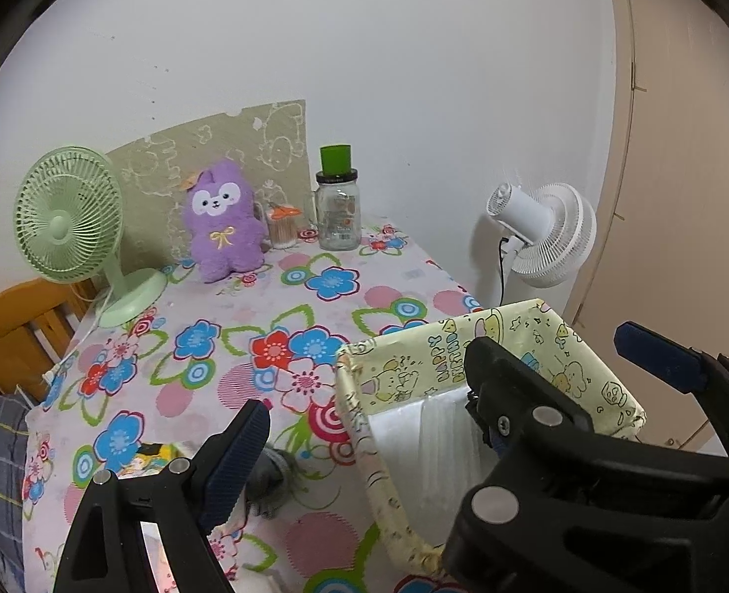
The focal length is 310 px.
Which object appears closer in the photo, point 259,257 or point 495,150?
point 259,257

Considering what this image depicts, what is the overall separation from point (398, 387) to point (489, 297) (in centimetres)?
86.1

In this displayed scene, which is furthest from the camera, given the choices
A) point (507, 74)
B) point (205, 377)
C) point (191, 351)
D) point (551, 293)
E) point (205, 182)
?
point (551, 293)

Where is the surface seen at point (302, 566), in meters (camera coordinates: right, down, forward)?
(-0.050, 0.199, 0.157)

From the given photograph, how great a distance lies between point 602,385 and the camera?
0.177 m

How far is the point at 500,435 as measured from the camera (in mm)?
66

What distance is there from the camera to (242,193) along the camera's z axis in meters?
0.494

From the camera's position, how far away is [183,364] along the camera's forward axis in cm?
33.3

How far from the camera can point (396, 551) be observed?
0.353 ft

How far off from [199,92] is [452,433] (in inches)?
26.18

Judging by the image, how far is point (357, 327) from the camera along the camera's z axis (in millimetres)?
379

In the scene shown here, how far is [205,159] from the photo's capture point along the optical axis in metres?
0.498

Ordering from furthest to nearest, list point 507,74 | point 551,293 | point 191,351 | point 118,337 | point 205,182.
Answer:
point 551,293 > point 507,74 > point 205,182 > point 118,337 > point 191,351

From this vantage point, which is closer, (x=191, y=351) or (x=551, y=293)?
(x=191, y=351)

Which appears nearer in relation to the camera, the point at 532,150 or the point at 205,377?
the point at 205,377

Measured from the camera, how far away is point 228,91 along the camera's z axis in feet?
1.446

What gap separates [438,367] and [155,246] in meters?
0.616

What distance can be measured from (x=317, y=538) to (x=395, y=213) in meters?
0.667

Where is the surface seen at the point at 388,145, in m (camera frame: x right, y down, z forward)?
(0.049, -0.334, 0.613)

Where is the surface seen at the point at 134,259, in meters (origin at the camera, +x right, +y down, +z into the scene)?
(-0.507, -0.093, 0.531)

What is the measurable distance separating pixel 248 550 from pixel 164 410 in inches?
7.38

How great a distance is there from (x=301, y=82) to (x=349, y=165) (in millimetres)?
223

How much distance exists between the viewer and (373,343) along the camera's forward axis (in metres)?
0.214
